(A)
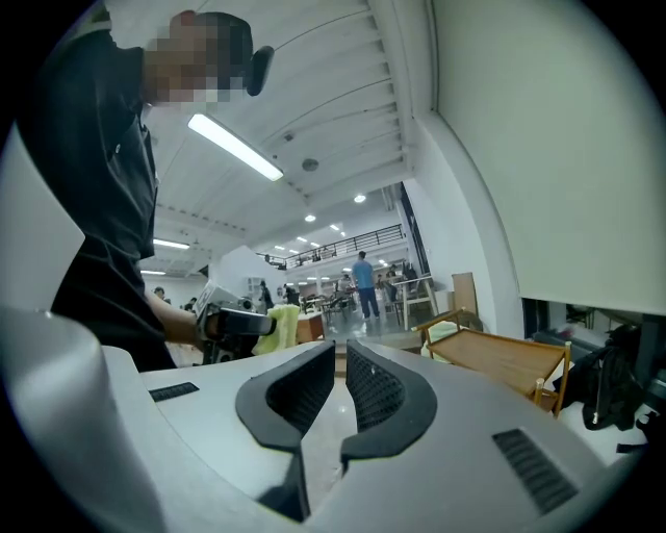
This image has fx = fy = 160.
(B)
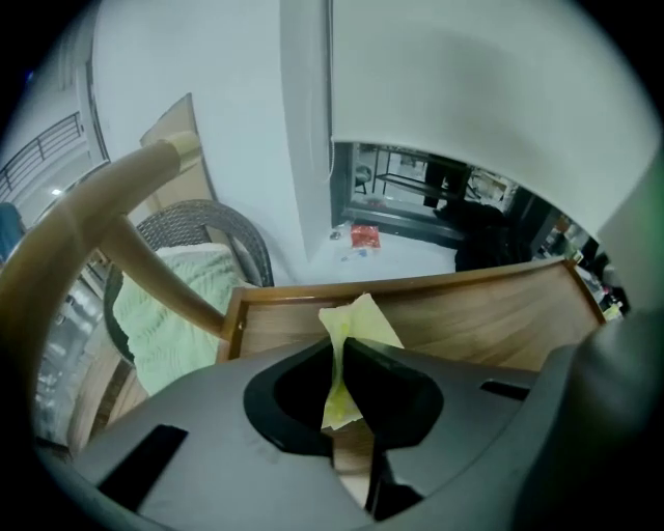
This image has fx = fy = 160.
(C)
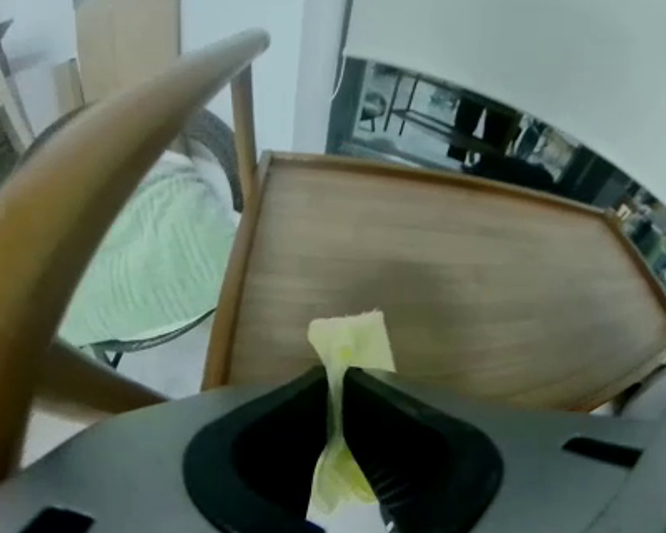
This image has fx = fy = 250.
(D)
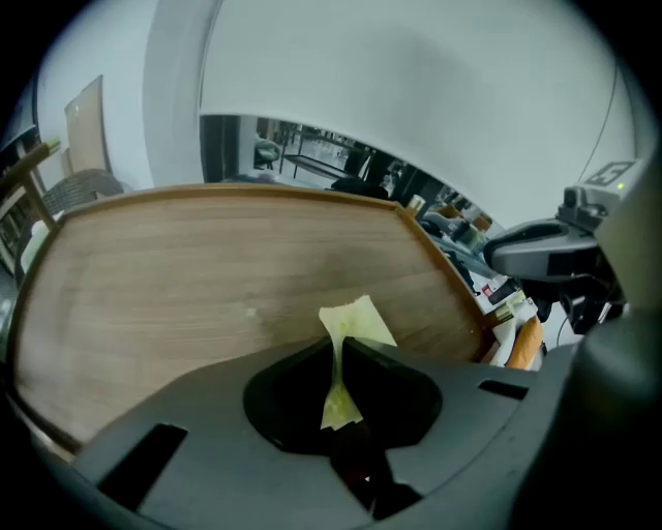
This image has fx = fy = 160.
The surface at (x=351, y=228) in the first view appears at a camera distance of 453 cm.
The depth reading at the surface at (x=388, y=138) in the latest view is 39 cm.
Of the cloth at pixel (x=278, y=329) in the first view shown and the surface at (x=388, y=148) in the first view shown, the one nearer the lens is the cloth at pixel (x=278, y=329) in the first view shown.
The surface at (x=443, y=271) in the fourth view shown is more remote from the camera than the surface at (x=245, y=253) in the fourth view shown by 7 cm.
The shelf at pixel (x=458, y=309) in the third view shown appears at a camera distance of 19 cm.
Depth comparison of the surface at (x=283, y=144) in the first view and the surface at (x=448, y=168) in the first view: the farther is the surface at (x=283, y=144) in the first view.
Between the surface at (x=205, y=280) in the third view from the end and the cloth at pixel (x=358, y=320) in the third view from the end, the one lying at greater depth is the surface at (x=205, y=280) in the third view from the end.
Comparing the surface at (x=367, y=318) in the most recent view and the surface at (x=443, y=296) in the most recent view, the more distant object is the surface at (x=443, y=296) in the most recent view.
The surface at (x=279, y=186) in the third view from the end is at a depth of 36 cm.
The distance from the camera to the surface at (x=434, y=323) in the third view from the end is 12 cm.
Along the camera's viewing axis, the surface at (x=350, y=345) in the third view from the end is 9 cm out.
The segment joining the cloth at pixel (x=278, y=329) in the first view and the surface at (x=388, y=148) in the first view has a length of 263 cm.
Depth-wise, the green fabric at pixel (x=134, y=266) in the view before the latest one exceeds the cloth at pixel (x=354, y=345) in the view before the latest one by 21 cm.
